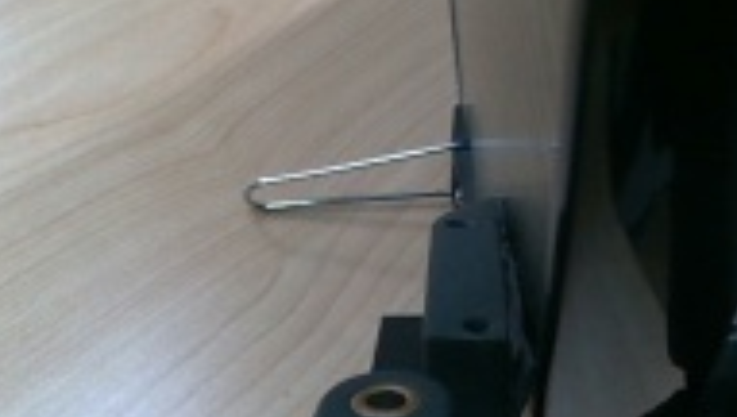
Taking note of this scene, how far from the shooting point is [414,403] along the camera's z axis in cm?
7.6

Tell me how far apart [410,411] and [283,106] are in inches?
9.55

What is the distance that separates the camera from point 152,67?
1.012 feet

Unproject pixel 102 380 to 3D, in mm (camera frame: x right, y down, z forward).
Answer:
(-72, 48, 239)

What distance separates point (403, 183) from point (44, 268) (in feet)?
0.38

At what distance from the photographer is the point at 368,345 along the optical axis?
25.9cm

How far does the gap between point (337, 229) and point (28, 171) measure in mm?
96

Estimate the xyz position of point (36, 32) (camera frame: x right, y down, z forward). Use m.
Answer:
(-0.112, -0.060, 0.309)

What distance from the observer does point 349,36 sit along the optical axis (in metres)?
0.34

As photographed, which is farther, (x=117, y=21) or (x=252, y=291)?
(x=117, y=21)

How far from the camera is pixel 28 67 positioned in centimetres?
29.9

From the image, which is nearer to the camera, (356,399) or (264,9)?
(356,399)

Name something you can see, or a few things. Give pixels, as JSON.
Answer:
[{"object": "board", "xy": [569, 90]}]

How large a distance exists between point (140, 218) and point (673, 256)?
231mm

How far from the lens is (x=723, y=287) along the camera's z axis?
0.200ft

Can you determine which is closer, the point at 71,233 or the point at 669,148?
the point at 669,148

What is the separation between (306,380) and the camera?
24.9 centimetres

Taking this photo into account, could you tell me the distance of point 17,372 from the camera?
0.779ft
